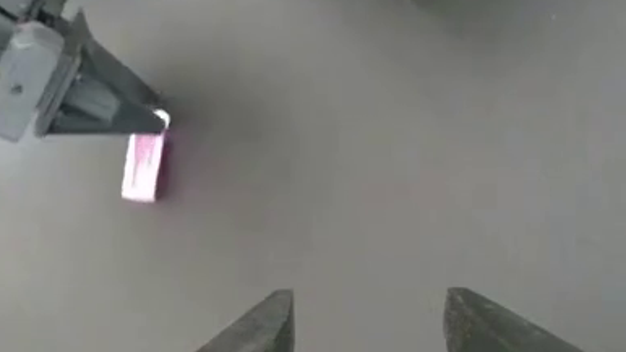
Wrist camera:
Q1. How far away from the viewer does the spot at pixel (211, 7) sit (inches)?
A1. 15.8

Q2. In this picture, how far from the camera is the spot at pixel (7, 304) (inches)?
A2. 16.8

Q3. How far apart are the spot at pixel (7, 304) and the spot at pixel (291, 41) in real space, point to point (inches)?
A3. 12.4

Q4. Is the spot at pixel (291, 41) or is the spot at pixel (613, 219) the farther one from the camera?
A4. spot at pixel (291, 41)

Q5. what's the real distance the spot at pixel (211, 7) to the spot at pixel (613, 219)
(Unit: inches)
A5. 12.1

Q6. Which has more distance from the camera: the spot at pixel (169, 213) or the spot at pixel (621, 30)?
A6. spot at pixel (169, 213)

